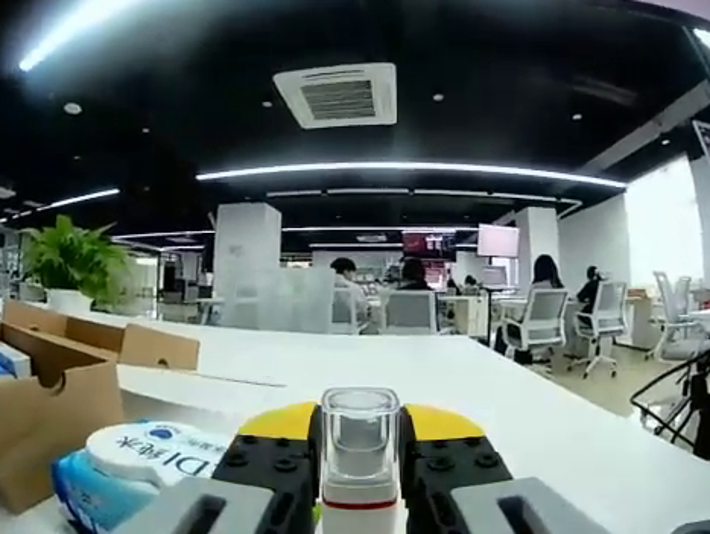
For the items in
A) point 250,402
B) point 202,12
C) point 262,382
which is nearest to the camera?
point 250,402

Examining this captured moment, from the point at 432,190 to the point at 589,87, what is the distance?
2893mm

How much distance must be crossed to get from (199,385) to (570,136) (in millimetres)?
4121

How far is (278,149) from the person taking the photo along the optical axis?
142.29 inches

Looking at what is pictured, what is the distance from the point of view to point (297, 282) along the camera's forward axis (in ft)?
4.098

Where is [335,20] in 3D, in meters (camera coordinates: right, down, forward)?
(-0.130, -1.719, 1.750)

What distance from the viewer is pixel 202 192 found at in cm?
474.3

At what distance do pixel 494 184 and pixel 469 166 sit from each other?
92.4 centimetres

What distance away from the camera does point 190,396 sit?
0.394 m

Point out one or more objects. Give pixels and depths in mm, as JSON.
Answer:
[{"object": "bottle", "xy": [358, 508], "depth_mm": 92}]

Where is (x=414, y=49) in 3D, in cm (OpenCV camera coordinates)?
(46.5, -167.4, 203.0)

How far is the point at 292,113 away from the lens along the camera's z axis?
269.9cm

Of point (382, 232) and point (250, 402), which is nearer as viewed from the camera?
point (250, 402)

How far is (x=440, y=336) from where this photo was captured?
1047mm

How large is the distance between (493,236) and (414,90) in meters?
1.881

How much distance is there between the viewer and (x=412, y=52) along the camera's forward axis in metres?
2.066

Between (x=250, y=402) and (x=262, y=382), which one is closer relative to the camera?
(x=250, y=402)

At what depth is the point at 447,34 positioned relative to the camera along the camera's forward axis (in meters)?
1.827
